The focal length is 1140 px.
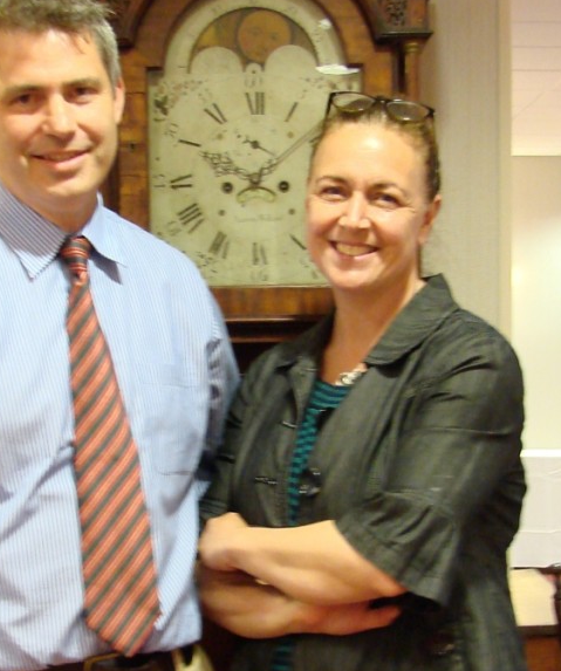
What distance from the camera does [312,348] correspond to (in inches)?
64.9

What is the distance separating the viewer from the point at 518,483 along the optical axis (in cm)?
153

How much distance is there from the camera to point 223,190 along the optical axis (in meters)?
1.88

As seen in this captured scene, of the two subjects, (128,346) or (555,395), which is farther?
(555,395)

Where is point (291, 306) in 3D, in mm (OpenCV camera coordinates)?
(17, -47, 1855)

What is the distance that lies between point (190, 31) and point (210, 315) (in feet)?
1.65

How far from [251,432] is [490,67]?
2.89 feet

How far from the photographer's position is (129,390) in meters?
1.50

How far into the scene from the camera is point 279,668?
58.5 inches

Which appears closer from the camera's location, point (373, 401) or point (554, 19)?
point (373, 401)

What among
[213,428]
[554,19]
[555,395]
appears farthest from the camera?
[555,395]

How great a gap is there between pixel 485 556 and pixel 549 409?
24.3 feet

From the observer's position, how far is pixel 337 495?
1.47 meters

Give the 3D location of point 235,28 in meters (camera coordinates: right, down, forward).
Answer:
(-0.07, -0.50, 1.86)

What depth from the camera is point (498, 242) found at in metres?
2.07

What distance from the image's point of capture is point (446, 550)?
1.37 metres

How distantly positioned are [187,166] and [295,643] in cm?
80

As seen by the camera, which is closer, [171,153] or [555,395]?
[171,153]

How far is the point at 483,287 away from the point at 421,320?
22.5 inches

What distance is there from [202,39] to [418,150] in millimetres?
494

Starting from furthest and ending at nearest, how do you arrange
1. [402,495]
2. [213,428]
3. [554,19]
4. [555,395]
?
[555,395], [554,19], [213,428], [402,495]

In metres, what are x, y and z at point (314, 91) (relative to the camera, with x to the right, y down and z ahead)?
(0.06, -0.40, 1.87)

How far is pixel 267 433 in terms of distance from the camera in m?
1.59
